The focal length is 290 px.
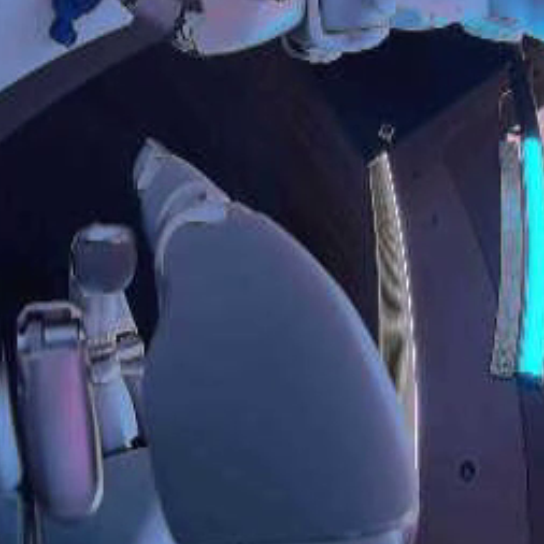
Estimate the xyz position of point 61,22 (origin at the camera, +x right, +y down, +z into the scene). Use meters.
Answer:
(-0.164, -0.176, 0.164)

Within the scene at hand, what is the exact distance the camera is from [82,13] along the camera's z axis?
0.571 ft

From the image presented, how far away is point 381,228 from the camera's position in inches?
107.26

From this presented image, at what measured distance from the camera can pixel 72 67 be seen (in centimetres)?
24.5

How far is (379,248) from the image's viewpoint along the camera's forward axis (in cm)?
266.0

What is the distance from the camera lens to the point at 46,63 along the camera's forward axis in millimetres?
193

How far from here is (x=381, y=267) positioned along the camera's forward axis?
2.578m

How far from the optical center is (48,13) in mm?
150

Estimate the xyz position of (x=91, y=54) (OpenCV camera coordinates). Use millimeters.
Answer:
(-206, -220, 268)

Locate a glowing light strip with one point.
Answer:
(534,261)

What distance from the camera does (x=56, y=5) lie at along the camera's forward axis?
5.79 inches
